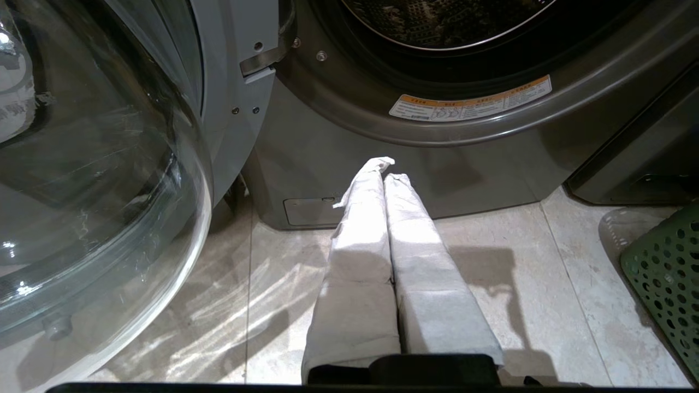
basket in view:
1
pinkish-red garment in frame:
0
